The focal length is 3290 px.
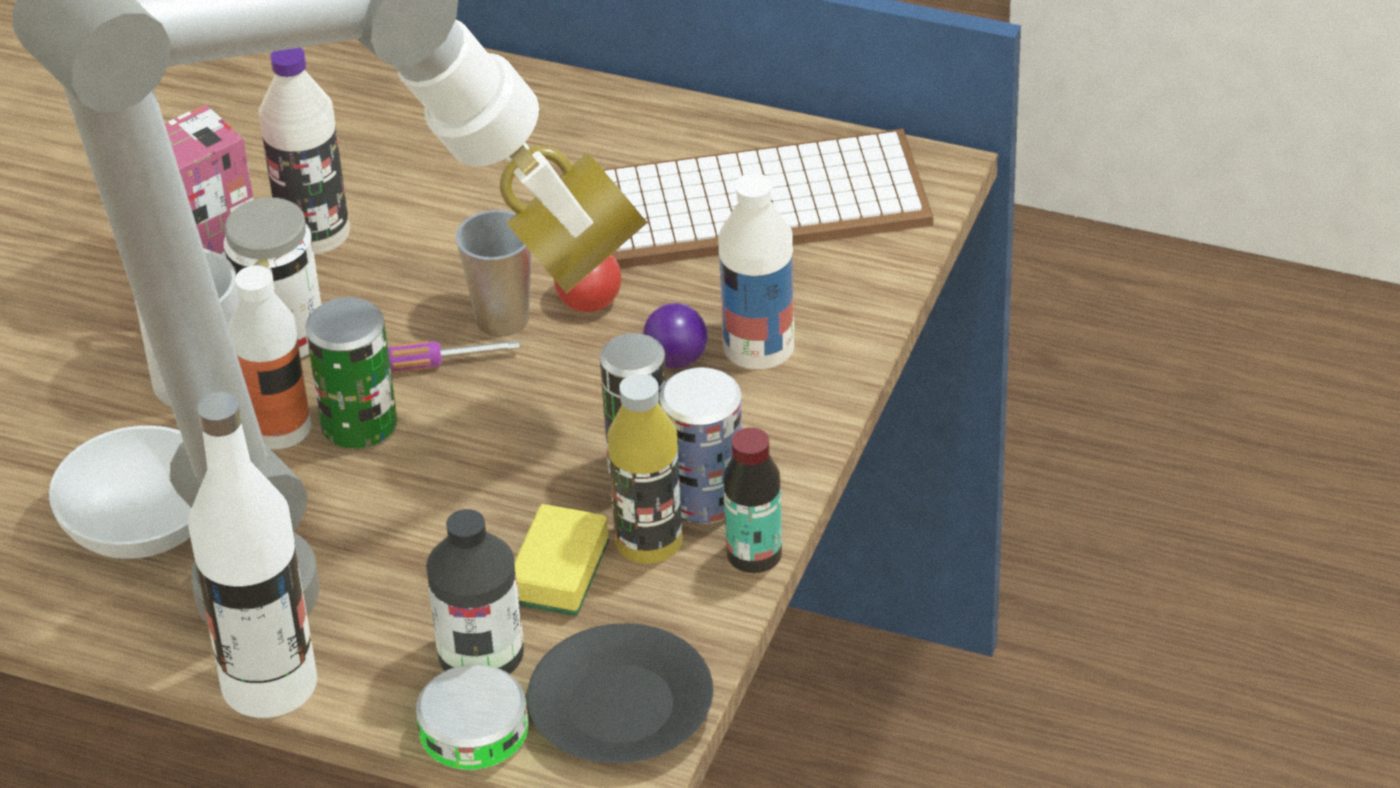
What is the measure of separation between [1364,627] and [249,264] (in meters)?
1.39

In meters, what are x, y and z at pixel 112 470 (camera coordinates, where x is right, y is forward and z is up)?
(-0.495, 2.773, -0.064)

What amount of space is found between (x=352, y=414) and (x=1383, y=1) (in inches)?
58.55

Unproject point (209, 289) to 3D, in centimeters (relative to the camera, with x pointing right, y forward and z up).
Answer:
(-36.2, 243.0, 7.7)

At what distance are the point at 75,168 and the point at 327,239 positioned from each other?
282mm

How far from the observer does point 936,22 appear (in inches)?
118.39

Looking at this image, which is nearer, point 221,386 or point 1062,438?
point 221,386

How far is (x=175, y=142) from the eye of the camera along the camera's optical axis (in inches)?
112.39

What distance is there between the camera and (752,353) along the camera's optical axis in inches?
112.26

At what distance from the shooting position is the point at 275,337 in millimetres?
2732

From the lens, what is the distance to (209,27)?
2.30 m

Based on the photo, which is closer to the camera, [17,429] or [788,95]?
[17,429]

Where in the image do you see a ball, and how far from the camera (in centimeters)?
[678, 333], 282.8 centimeters

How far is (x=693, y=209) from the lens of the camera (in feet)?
9.84

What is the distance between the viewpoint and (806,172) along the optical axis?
3034mm

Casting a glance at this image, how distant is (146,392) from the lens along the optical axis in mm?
2869

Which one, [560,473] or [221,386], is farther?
[560,473]

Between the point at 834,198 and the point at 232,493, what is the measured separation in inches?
30.50
